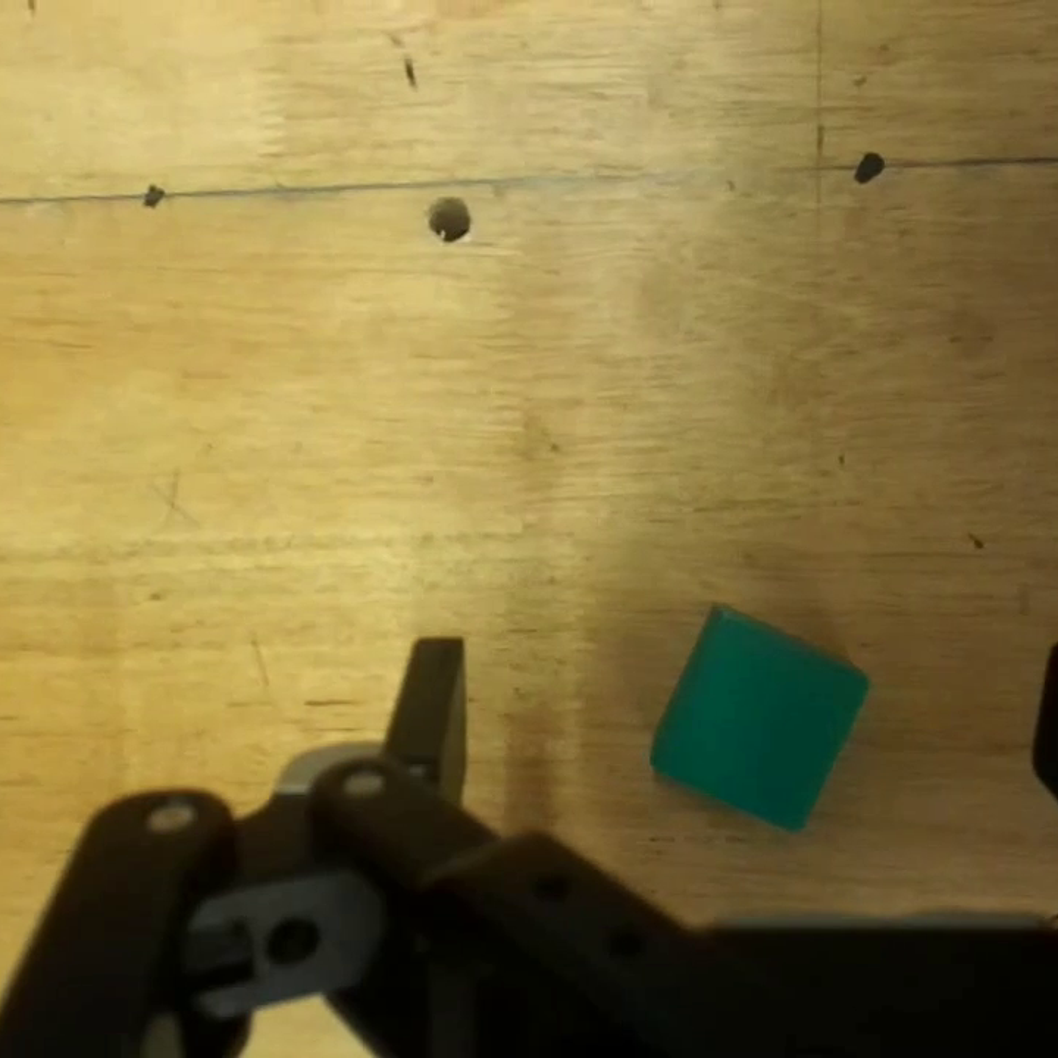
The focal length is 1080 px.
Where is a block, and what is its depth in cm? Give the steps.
Position in the image: (758, 720)
Edge pixels: (719, 803), (796, 637)
Apparent size = √((796 − 719)² + (803 − 637)²) = 183 px
True size ≈ 3.6 cm
Depth = focal length × true size ÷ apparent size = 1080 × 3.6 ÷ 183 = 21.2 cm
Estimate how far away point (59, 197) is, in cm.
25.0
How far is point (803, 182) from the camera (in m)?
0.229
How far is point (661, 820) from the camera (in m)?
0.236
